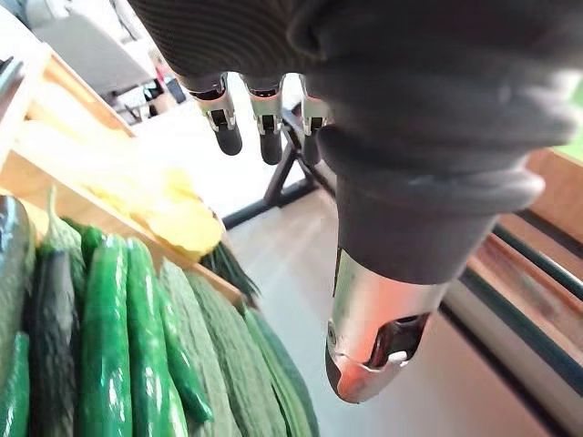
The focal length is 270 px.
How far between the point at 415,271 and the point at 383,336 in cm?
2.8

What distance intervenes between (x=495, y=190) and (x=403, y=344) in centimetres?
5.7

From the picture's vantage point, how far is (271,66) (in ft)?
0.25

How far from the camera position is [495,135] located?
0.05 metres

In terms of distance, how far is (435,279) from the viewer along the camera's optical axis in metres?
0.07

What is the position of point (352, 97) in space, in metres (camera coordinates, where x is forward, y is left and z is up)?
(0.056, -0.011, 0.026)

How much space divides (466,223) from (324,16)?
0.05 metres

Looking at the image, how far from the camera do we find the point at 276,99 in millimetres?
149

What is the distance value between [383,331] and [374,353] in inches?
0.47

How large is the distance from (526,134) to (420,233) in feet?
0.09

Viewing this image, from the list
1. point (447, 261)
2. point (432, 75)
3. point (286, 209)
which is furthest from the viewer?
point (286, 209)

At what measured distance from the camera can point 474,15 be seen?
0.133ft

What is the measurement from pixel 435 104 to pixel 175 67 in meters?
0.08

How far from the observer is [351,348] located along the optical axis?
9.7 centimetres

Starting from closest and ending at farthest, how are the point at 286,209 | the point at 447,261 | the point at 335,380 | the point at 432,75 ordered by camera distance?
the point at 432,75
the point at 447,261
the point at 335,380
the point at 286,209

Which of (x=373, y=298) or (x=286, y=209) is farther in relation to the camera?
(x=286, y=209)

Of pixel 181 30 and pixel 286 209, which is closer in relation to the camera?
pixel 181 30

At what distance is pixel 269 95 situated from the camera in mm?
145

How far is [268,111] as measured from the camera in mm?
156

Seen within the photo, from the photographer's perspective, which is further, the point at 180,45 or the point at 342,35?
the point at 180,45

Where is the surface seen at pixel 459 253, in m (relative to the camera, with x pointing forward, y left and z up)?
(0.069, -0.040, -0.007)

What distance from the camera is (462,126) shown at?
0.161 ft

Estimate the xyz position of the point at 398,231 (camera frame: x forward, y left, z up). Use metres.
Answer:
(0.067, -0.024, -0.001)
